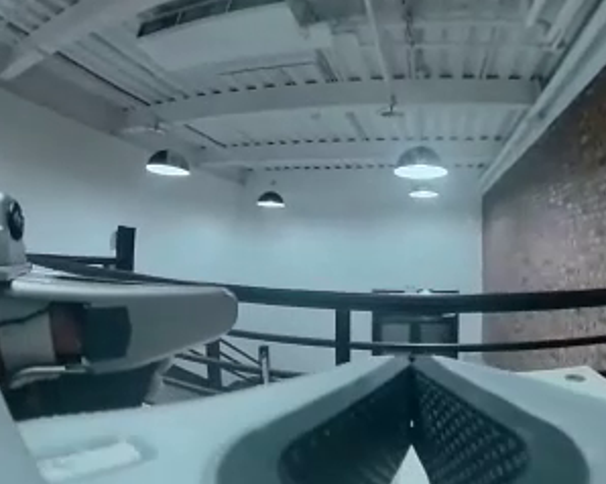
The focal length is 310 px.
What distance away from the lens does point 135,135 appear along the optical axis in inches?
189.53

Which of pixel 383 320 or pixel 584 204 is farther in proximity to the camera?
pixel 383 320

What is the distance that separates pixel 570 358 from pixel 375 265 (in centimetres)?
376.9

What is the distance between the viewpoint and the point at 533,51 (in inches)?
77.19

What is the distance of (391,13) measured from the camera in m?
1.948

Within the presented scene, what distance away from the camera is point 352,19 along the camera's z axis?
6.309 feet

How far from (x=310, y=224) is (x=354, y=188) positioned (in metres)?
1.071

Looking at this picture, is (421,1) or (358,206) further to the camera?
(358,206)

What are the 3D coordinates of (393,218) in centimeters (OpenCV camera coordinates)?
(160.5, -40.8, 541.1)

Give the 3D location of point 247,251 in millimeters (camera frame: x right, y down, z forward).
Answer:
(-1054, 176, 6117)

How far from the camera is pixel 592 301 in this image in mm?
948

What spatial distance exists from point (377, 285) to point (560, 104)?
4.211m

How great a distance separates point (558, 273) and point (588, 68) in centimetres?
185.0

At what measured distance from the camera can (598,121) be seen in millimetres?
1346

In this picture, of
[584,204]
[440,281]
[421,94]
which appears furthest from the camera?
[440,281]

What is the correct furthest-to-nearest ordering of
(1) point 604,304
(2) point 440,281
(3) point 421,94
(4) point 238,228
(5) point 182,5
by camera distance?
(4) point 238,228
(2) point 440,281
(3) point 421,94
(5) point 182,5
(1) point 604,304

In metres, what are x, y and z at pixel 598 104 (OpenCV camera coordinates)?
(1.967, -0.936, 1.318)

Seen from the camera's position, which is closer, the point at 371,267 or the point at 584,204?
the point at 584,204

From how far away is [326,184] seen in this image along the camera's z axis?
5.796m

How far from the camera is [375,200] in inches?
217.56

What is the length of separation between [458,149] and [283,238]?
3532mm

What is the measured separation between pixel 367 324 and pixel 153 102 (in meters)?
5.841

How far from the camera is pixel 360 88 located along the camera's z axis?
10.166ft
